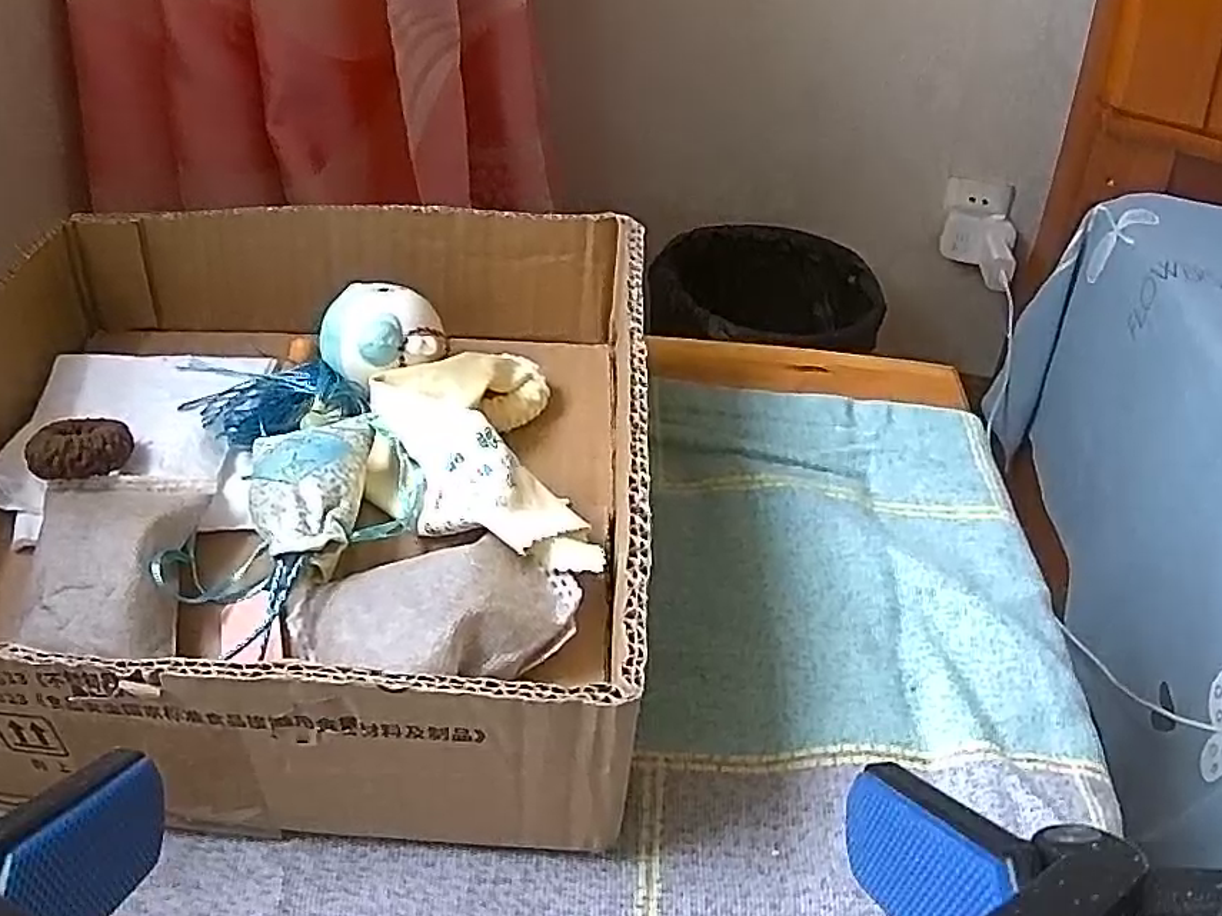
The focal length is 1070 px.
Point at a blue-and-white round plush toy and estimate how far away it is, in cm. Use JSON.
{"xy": [373, 327], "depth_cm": 39.3}
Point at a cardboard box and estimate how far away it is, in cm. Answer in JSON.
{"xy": [295, 728], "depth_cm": 25.8}
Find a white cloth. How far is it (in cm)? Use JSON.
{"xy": [143, 393], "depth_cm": 41.4}
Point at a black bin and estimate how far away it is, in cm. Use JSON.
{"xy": [755, 283], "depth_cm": 119.1}
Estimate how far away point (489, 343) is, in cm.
46.3
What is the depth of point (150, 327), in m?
0.468
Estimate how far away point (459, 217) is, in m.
0.429
